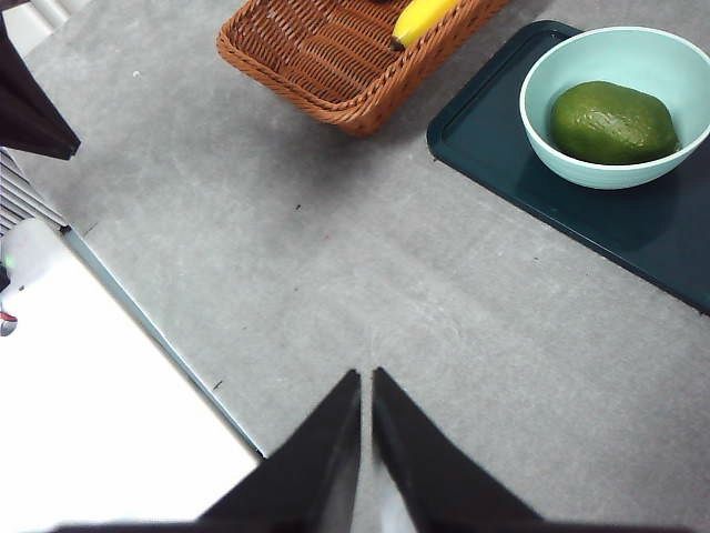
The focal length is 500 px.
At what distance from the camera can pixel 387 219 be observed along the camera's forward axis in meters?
0.398

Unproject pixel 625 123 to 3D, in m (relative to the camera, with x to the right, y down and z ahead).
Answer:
(0.166, -0.090, 0.320)

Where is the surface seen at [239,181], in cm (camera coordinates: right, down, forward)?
(-11.4, -7.6, 45.8)

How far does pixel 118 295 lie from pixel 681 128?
17.94 inches

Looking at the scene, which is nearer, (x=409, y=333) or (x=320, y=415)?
(x=320, y=415)

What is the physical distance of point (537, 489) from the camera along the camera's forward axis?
0.957 feet

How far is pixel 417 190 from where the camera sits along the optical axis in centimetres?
40.3

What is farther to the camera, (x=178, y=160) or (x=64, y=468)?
(x=178, y=160)

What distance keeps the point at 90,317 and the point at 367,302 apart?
24.8 cm

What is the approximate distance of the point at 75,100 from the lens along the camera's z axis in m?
0.580

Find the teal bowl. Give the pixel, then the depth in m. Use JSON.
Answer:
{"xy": [554, 84], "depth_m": 0.363}

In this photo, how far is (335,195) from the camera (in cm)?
42.2

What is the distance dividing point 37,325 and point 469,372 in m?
0.378

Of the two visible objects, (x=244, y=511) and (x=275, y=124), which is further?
(x=275, y=124)

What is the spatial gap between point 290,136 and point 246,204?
0.079 m

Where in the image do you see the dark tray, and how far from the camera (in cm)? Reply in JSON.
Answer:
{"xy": [499, 168], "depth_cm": 39.0}

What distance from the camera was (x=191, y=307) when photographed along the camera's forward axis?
41.1cm

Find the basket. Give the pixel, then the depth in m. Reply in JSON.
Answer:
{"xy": [333, 56], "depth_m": 0.479}

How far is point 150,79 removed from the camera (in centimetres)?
56.0

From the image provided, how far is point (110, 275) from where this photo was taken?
1.488ft

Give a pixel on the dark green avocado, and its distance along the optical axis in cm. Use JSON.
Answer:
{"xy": [614, 122], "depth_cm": 32.2}
